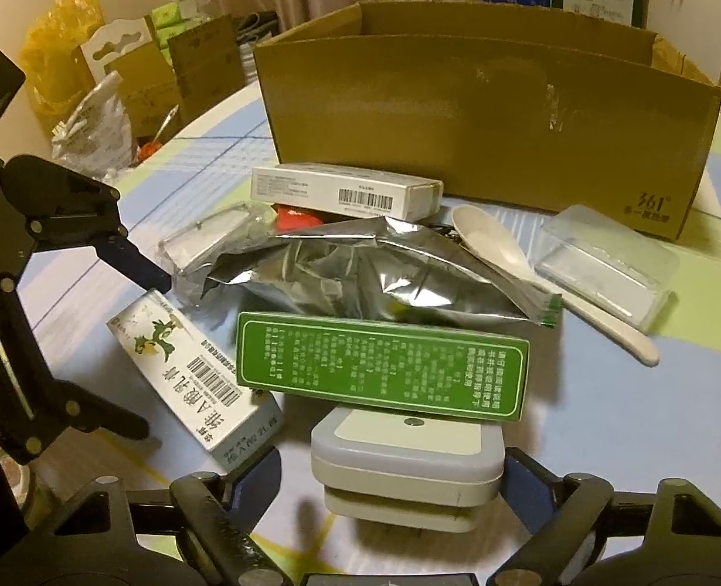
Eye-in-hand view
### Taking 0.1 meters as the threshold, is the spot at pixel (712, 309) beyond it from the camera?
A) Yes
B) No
A

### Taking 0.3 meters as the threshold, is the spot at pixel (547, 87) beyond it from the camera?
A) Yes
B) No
B

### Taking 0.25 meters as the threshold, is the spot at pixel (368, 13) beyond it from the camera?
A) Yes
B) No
A

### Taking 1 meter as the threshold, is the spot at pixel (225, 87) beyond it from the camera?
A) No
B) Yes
B

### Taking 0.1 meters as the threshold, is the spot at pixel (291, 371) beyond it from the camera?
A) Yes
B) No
A

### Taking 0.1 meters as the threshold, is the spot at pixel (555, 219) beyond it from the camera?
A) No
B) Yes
B

